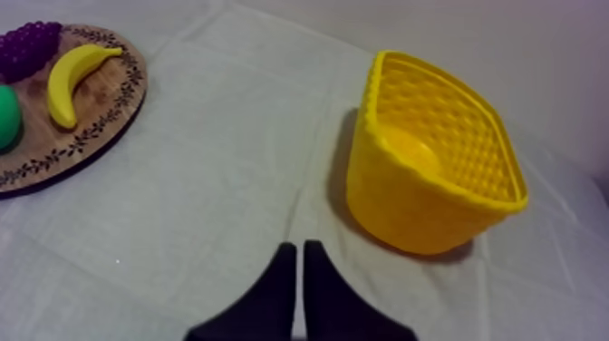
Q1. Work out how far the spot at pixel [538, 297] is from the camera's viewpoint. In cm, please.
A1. About 35.4 cm

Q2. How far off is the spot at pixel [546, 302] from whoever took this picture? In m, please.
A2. About 0.351 m

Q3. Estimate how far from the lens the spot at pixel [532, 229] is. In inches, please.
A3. About 17.3 in

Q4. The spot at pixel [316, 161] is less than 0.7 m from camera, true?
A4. Yes

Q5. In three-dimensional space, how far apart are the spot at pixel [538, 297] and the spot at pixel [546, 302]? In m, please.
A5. About 0.017 m

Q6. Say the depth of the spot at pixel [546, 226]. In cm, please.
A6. About 45.8 cm

